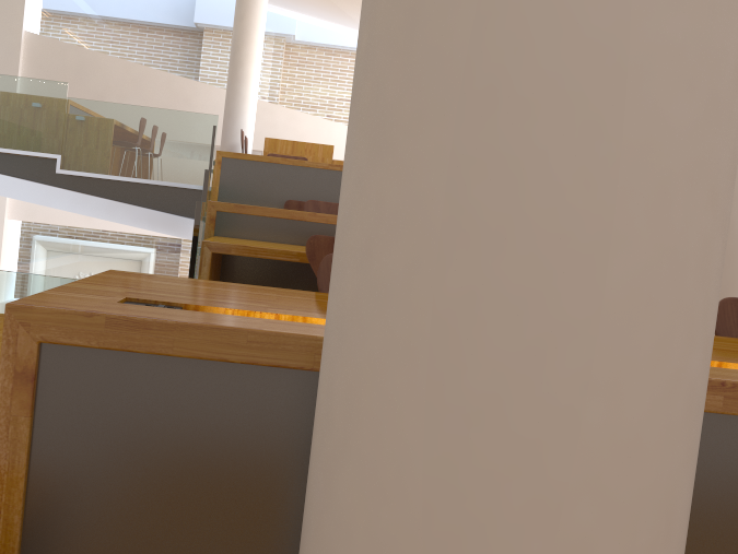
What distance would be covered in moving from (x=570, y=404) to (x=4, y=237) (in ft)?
48.4

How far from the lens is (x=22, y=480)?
132 centimetres

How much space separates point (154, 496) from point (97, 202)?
9347mm

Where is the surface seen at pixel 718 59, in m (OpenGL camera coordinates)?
(0.33, 0.21, -0.94)

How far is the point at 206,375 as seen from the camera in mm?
1341

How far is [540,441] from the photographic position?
91 centimetres

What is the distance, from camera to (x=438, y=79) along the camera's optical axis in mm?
930

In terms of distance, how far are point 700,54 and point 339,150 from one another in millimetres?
14059

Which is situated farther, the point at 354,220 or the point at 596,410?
the point at 354,220

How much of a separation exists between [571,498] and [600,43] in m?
0.42

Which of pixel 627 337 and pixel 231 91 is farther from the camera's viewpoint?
pixel 231 91

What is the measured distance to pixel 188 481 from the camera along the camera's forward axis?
1349 millimetres

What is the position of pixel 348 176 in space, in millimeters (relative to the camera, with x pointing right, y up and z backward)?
(-23, 109, -1048)

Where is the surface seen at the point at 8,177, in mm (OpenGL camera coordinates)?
(-3823, 1055, -10168)

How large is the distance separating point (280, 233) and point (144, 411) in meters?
3.76

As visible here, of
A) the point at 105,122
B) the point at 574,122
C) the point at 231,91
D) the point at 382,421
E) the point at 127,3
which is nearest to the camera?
the point at 574,122

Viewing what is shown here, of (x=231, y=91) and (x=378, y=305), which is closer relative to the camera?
(x=378, y=305)

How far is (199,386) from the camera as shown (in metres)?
1.34

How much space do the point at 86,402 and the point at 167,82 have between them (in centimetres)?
1387

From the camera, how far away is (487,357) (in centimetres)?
91

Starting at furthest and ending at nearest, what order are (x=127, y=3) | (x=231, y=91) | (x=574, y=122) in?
(x=127, y=3) → (x=231, y=91) → (x=574, y=122)

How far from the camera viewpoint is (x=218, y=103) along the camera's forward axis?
14658 millimetres

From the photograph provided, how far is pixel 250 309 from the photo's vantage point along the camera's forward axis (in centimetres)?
158
